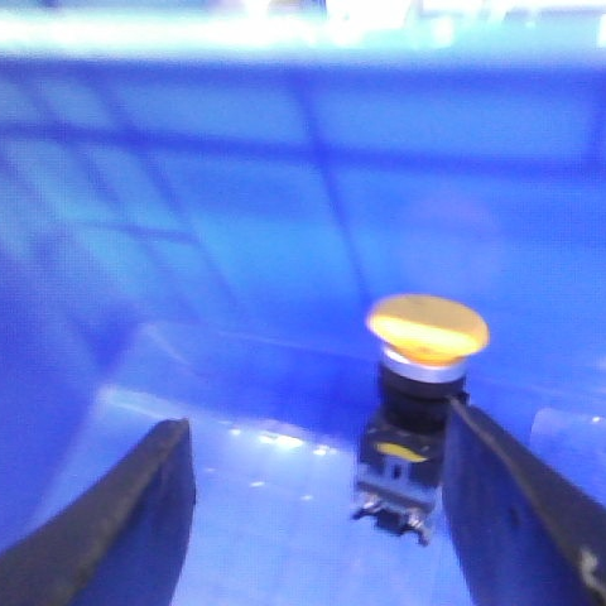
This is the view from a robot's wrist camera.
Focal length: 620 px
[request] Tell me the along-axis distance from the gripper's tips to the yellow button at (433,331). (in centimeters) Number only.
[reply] 8.3
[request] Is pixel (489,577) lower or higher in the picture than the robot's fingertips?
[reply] lower
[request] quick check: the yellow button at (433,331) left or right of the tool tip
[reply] right
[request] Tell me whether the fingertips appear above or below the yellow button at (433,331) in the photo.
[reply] below
